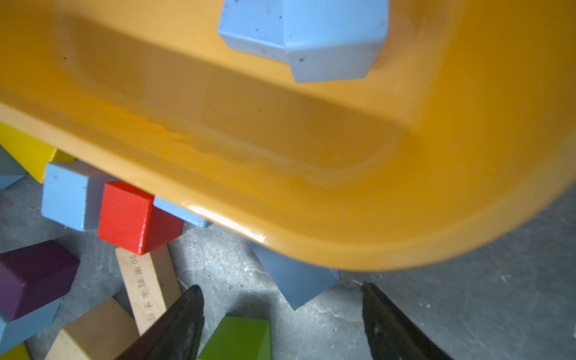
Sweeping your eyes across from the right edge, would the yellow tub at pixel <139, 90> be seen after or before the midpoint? After
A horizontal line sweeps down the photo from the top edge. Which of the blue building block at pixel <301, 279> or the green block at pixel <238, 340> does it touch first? The blue building block
